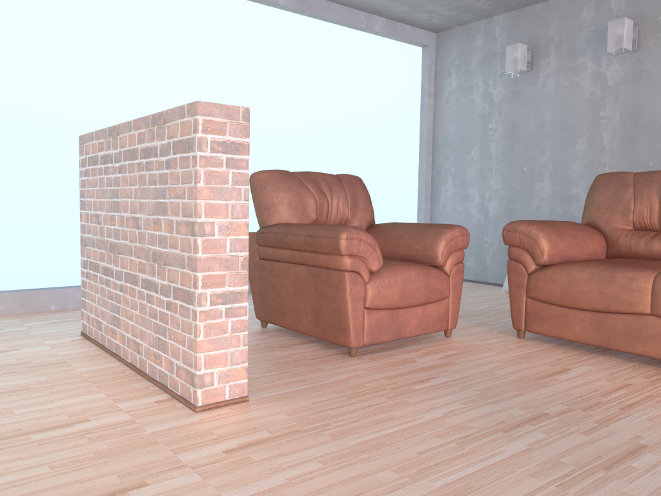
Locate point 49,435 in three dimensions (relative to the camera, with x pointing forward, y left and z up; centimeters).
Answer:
(175, 86, -57)

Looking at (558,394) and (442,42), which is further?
(442,42)

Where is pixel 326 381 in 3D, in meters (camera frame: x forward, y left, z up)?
(2.35, 0.01, -0.55)

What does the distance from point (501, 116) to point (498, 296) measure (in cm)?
170

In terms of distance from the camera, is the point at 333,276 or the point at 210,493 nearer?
the point at 210,493

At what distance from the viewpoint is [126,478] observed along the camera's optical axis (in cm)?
149

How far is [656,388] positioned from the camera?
7.66 feet

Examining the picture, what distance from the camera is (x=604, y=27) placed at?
4.46 m

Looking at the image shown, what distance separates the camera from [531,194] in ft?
16.4

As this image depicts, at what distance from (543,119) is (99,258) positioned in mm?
3804

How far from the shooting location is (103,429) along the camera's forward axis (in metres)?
1.81

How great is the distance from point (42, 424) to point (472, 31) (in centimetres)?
500

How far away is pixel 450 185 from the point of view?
571 cm

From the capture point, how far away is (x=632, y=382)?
241 centimetres

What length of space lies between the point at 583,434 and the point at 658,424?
308 millimetres

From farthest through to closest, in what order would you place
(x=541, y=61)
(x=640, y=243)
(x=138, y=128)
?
(x=541, y=61) → (x=640, y=243) → (x=138, y=128)

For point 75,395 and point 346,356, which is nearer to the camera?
point 75,395

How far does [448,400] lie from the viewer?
7.04 feet

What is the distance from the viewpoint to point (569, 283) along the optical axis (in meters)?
2.89

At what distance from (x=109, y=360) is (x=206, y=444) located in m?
1.08

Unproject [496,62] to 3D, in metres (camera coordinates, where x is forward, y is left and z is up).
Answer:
(5.24, -1.52, 1.70)

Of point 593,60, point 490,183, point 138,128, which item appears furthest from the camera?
point 490,183

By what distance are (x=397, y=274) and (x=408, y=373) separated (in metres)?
0.55
